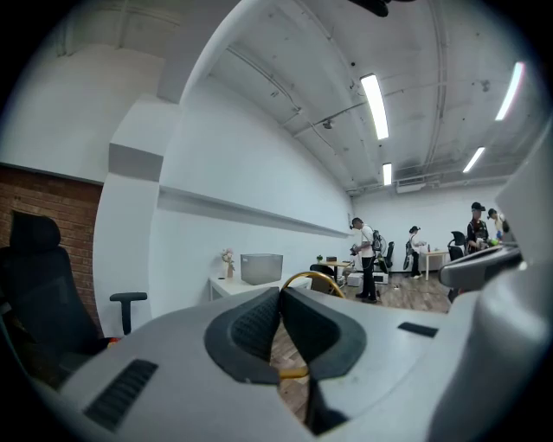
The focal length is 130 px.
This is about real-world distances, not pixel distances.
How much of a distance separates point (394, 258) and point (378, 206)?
212.4 cm

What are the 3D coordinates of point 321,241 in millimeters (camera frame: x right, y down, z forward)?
(1027, 477, 2864)

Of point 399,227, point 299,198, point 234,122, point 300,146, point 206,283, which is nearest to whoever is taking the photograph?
point 206,283

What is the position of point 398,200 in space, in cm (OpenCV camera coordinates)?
(473.2, -80.8, 391.8)

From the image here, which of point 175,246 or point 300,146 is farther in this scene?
point 300,146

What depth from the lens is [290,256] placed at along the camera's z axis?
200.8 centimetres

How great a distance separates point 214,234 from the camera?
1198 mm

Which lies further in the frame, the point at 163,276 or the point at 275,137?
the point at 275,137

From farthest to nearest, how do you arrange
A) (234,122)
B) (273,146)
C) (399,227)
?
(399,227) > (273,146) > (234,122)

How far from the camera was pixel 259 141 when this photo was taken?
61.95 inches

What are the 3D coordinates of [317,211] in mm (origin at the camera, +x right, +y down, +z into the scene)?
(804, -189, 2506)

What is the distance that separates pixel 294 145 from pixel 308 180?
71.0 centimetres

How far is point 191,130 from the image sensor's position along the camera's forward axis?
94.3 centimetres

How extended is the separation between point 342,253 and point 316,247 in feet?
6.398

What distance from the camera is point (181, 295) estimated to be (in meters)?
0.892

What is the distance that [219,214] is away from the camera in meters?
1.261

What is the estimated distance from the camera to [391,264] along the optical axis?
3.655 meters

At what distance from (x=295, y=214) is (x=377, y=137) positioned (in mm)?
2105

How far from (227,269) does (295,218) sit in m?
1.181

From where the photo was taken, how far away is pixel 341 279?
9.086ft

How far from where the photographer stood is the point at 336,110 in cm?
166.9

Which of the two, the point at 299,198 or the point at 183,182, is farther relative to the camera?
the point at 299,198

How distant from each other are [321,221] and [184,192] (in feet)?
7.838
